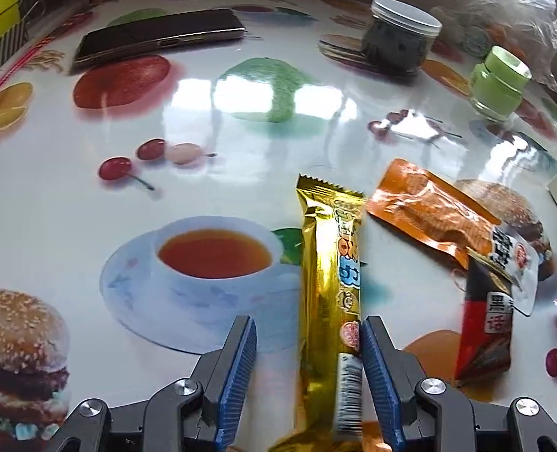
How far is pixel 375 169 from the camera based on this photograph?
19.0cm

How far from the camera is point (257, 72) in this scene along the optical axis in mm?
235

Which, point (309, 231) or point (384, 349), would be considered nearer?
point (384, 349)

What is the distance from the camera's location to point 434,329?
0.446 ft

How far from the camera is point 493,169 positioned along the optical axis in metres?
0.213

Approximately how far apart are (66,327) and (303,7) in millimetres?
419

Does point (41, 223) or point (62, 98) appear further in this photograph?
point (62, 98)

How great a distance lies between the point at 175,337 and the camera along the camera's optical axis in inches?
4.84

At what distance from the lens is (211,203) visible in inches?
6.36

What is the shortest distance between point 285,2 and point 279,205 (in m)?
0.342

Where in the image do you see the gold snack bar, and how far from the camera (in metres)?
(332, 311), 0.110 metres

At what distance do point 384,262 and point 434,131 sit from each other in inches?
5.33

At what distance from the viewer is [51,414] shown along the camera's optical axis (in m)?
0.094

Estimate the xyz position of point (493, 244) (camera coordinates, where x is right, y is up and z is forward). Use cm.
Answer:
(12.6, -1.0, 16.1)

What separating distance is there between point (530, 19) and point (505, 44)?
0.067 m

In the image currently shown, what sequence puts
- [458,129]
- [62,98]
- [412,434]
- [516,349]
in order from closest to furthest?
[412,434] → [516,349] → [62,98] → [458,129]

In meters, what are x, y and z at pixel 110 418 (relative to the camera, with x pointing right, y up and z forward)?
(-0.046, -0.050, 0.066)

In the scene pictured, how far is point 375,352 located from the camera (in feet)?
0.295
